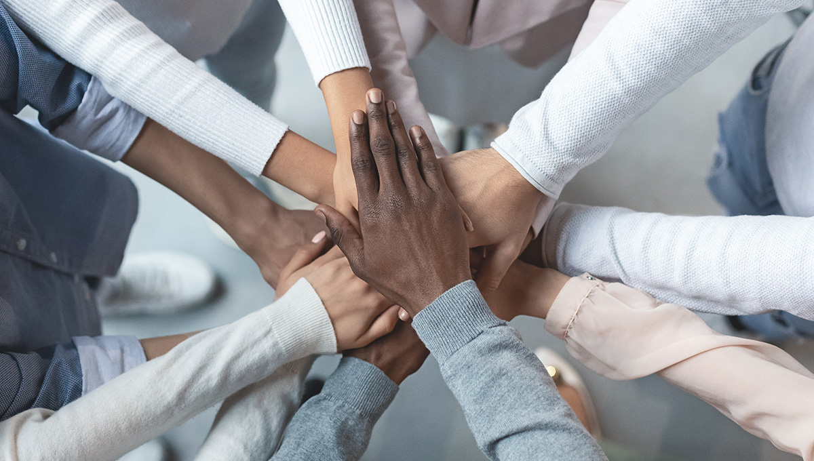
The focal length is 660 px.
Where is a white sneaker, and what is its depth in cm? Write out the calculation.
Location: (156, 285)
Edges: (97, 295), (215, 274)
Span in the image = sqrt((215 - 97)^2 + (295 - 274)^2) = 120 px
Actual span ≈ 19.5 cm
Distance = focal length * actual span / span in the image = 660 * 19.5 / 120 = 107.2 cm
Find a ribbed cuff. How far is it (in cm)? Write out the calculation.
Location: (454, 321)
Edges: (422, 341), (483, 300)
Span in the image = sqrt((483 - 422)^2 + (341 - 300)^2) = 73 px
Actual span ≈ 6.6 cm
Distance = focal length * actual span / span in the image = 660 * 6.6 / 73 = 59.7 cm
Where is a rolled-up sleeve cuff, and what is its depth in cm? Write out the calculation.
Location: (102, 125)
Edges: (52, 129), (141, 129)
Span in the image = 141 - 52 = 89 px
Actual span ≈ 9.5 cm
Distance = focal length * actual span / span in the image = 660 * 9.5 / 89 = 70.4 cm
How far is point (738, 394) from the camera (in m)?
0.613
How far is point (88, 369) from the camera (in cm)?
63.2
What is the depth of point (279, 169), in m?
0.727
